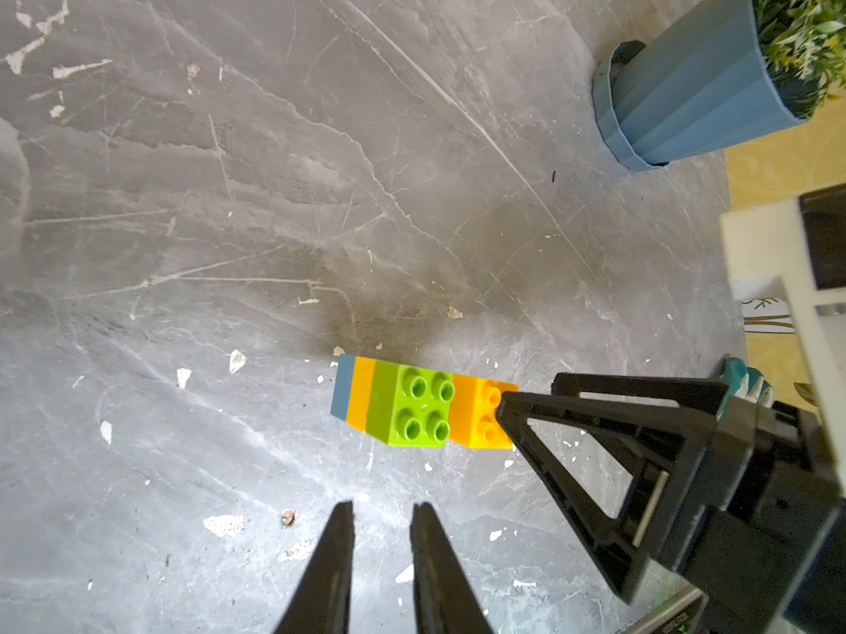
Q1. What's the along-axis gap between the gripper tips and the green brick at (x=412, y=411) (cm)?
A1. 7.6 centimeters

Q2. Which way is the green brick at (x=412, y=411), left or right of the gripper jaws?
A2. Right

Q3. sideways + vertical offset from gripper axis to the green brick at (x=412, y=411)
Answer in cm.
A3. Right by 1.7 centimeters / down by 2.9 centimeters

